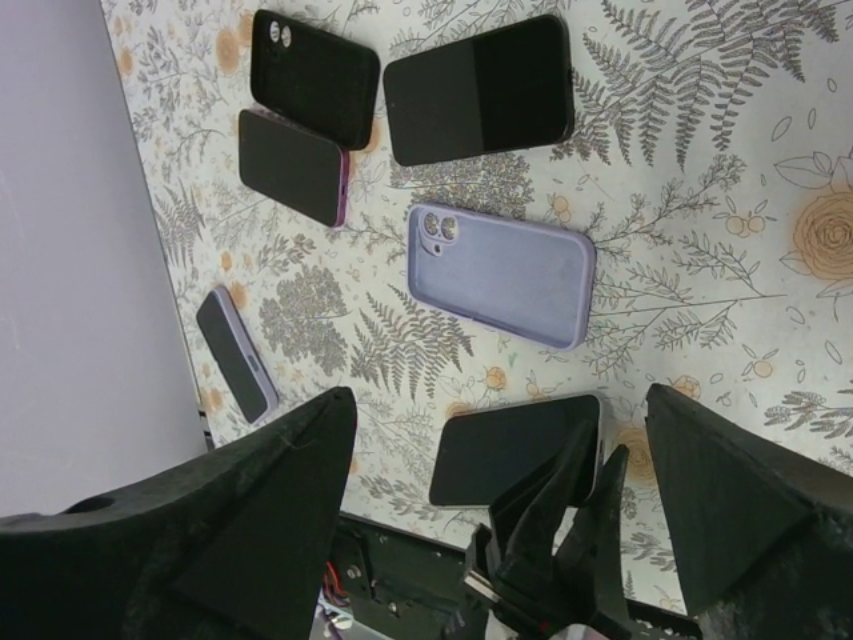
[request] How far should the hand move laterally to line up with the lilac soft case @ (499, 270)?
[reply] 0.2 centimetres to the left
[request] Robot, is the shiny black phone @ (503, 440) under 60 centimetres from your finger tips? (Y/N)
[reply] Y
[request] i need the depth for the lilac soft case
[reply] 39.2 centimetres
